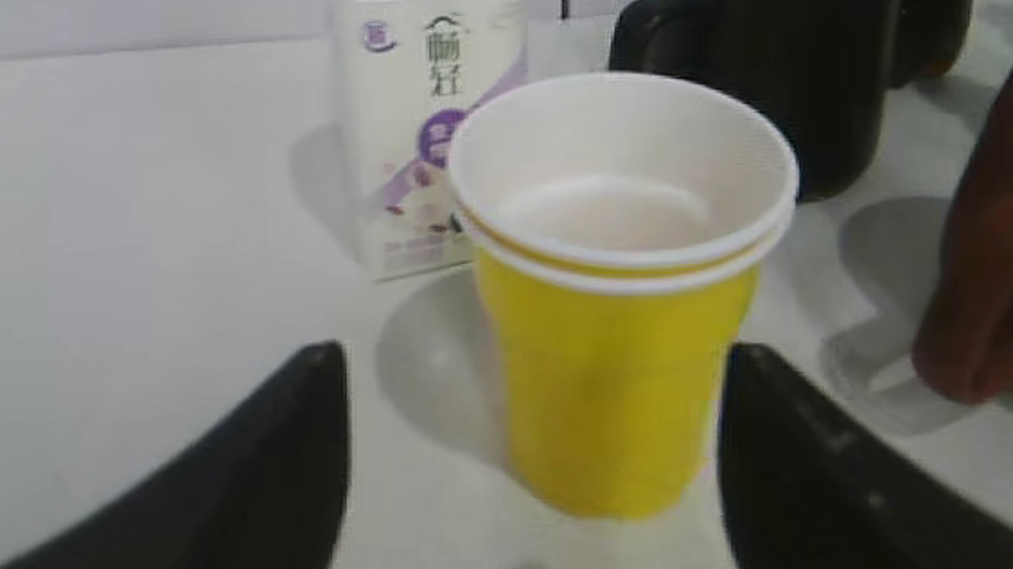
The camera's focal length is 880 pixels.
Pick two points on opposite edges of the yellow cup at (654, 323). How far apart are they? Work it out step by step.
Actual span ≈ 9.7 cm
Edge pixels: (603, 73), (688, 484)
Span in pixels = √((688 − 603)² + (484 − 73)²) = 420 px
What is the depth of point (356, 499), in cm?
20.5
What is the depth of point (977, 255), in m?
0.20
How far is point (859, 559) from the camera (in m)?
0.08
